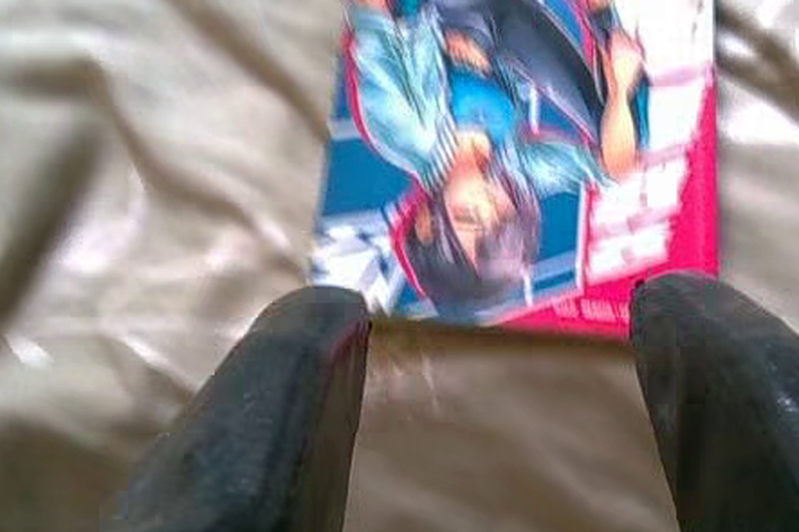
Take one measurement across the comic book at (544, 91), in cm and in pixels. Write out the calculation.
True size ≈ 14.0 cm
Endpoints: (340, 73), (712, 107)
Size in the image = √((712 − 340)² + (107 − 73)²) = 374 px
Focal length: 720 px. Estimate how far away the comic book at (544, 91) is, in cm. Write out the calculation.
Distance = focal length × true size / size in the image = 720 × 14.0 / 374 = 27.0 cm
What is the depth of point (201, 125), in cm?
26.6
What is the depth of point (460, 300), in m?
0.253
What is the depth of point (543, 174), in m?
0.264
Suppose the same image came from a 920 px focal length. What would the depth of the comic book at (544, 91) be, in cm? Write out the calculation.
Distance = focal length × true size / size in the image = 920 × 14.0 / 374 = 34.4 cm
